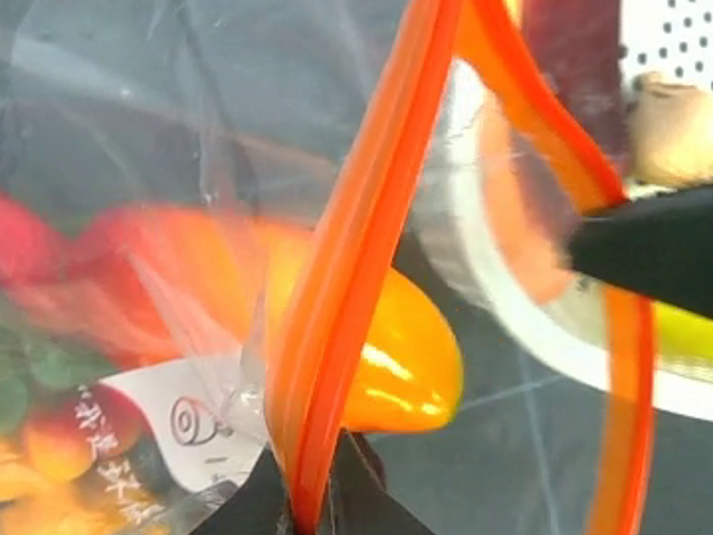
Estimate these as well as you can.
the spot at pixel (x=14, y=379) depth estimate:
25.0 centimeters
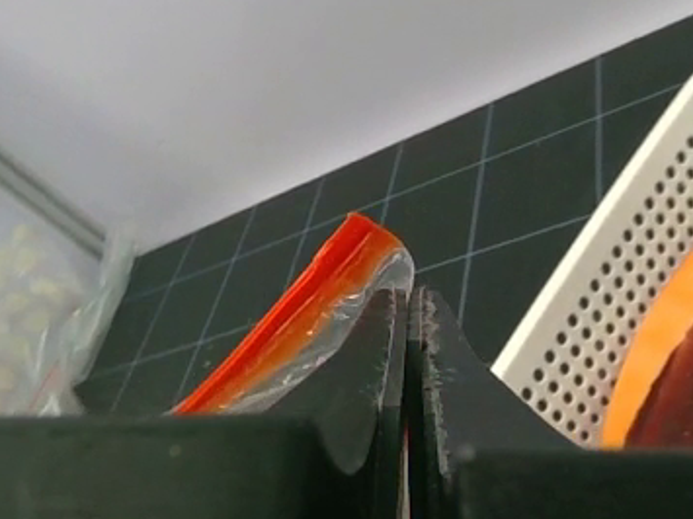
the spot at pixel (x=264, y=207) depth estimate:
86.8 centimeters
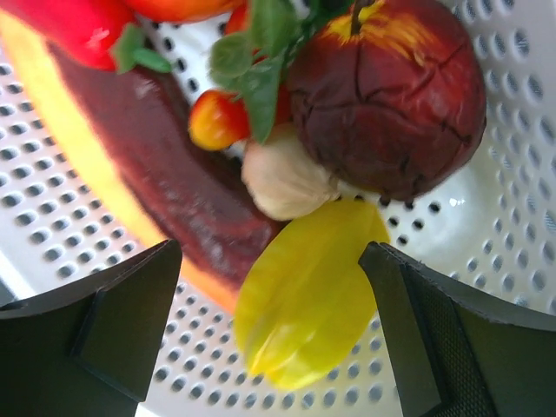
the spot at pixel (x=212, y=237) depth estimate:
18.7 centimeters
